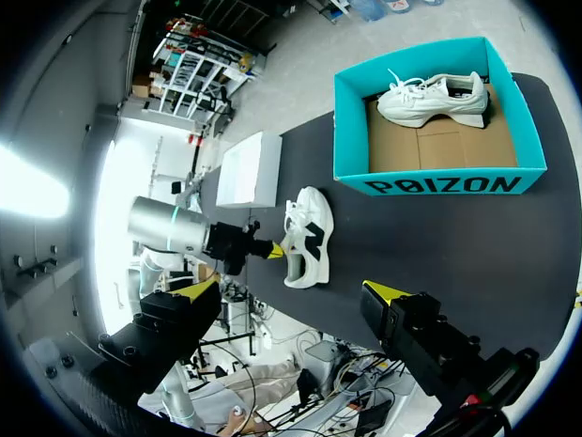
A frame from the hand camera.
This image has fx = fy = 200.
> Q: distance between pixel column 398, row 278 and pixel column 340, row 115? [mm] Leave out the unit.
394
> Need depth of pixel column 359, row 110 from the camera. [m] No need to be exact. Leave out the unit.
0.45
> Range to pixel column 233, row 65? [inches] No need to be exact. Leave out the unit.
99
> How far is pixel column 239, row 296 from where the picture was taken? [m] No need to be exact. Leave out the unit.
2.20
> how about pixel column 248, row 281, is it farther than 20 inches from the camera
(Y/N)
Y
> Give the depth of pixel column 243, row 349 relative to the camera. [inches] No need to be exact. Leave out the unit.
91
